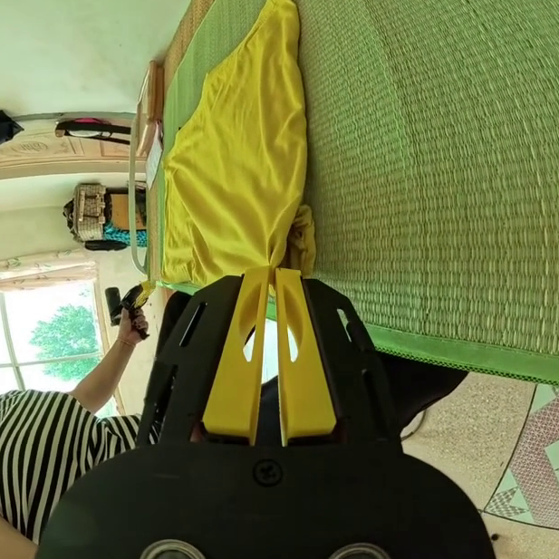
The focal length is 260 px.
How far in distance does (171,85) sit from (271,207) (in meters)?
1.06

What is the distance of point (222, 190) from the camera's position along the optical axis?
0.47 meters

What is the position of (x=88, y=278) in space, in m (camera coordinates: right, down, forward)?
(-2.818, -0.009, 3.179)

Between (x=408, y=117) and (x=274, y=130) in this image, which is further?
(x=274, y=130)

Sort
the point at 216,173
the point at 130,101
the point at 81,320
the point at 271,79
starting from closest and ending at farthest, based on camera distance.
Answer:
the point at 271,79
the point at 216,173
the point at 130,101
the point at 81,320

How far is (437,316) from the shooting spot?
0.20m

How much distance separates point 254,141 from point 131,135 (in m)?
1.57

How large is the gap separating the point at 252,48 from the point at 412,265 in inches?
16.95

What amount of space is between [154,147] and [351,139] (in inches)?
50.44

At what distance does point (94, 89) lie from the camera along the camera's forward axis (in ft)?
3.52

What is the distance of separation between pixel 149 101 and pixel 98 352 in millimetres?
3975

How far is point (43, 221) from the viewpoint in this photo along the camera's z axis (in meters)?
2.73

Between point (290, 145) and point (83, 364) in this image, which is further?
point (83, 364)

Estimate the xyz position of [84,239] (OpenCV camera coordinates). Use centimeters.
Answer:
(-250.6, -51.0, 272.8)

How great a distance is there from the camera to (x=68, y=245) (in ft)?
9.80

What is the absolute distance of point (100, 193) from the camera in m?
2.53

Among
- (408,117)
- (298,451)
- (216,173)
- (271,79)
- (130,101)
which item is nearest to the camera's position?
(298,451)

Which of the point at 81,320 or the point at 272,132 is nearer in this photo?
the point at 272,132

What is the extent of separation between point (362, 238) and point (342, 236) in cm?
2.9

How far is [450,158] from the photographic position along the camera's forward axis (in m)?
0.17

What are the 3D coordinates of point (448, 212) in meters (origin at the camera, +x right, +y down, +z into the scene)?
(0.139, -0.055, 0.182)

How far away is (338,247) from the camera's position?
0.29 meters

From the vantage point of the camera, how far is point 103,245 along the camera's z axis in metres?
3.12
